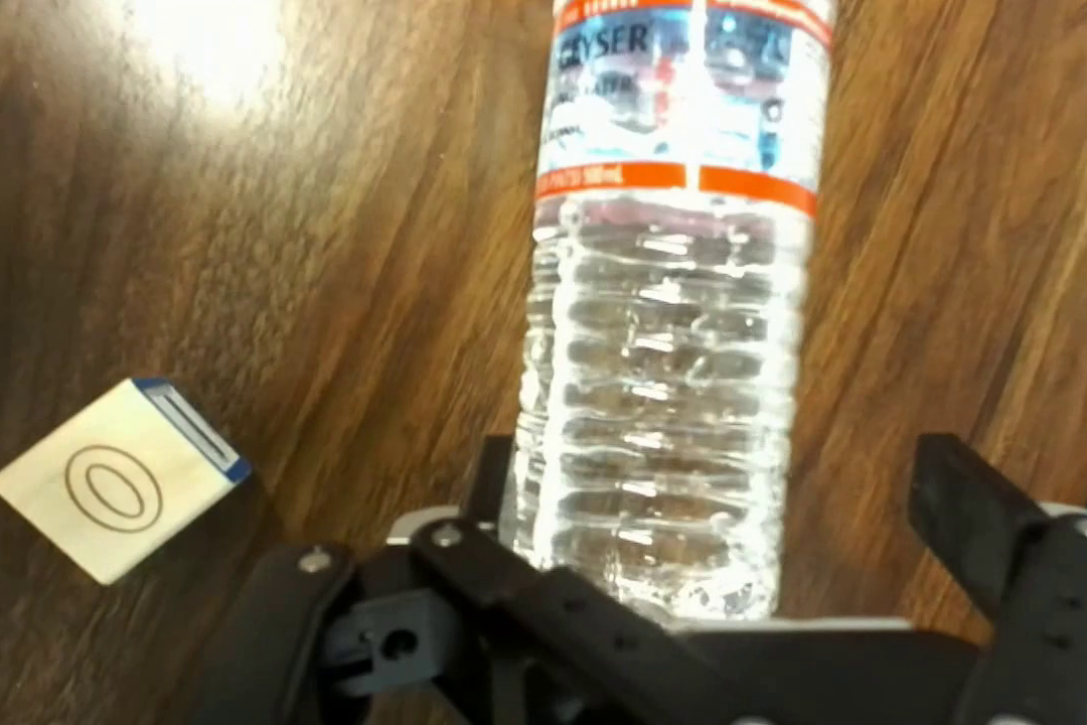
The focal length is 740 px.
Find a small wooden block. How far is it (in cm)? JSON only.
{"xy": [134, 466], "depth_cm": 14.4}
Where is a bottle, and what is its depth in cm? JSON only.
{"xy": [683, 109], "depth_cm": 13.6}
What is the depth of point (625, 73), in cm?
13.9
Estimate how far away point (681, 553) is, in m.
0.14
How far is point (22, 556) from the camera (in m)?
0.17
